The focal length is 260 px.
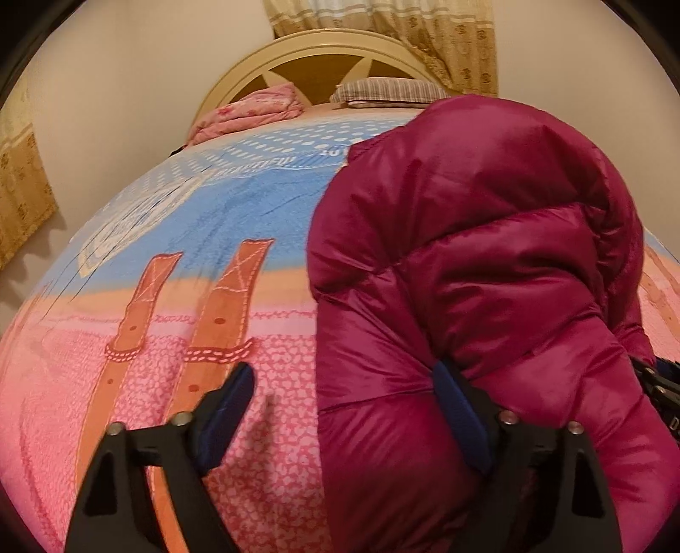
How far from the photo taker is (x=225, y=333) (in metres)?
0.159

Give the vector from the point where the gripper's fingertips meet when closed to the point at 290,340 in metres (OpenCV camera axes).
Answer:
(-0.031, -0.006, 0.022)

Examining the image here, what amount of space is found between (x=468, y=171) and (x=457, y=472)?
0.357 ft

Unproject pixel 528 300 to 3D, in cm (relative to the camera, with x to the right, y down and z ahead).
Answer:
(6.8, 0.3, 7.8)

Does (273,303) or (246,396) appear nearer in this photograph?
(246,396)

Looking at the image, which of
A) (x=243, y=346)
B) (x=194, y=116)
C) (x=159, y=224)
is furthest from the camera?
(x=194, y=116)

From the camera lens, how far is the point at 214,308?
17.5 centimetres

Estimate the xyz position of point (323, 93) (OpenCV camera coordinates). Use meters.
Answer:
(-0.116, -1.196, 1.228)

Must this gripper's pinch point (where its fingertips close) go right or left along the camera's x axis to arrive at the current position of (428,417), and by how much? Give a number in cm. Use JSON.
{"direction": "right", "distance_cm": 3.3}

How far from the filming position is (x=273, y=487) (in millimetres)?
94

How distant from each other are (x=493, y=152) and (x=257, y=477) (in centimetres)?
17.2

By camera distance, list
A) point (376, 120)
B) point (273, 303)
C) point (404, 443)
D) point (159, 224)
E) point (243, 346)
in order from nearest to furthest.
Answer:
point (404, 443), point (243, 346), point (273, 303), point (159, 224), point (376, 120)

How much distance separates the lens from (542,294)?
0.076 metres

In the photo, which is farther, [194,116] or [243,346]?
[194,116]

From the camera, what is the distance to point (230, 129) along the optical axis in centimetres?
95.5

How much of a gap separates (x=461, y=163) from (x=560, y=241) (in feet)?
0.159

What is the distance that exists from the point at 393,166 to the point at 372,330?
0.226 ft

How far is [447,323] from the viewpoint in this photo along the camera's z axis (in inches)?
3.65

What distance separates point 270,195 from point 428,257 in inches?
10.49

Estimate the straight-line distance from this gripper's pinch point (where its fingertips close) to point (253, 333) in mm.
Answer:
64

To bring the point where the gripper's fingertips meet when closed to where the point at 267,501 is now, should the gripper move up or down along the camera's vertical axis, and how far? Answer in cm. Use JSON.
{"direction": "down", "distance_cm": 6.1}

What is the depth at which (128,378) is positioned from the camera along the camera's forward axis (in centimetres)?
13.2

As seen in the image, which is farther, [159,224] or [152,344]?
[159,224]

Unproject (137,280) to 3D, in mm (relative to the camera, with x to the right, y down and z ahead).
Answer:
(-217, -14, 214)

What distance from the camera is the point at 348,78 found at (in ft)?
3.785

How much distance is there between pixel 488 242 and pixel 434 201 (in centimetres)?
2.5

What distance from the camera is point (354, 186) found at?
10.5cm
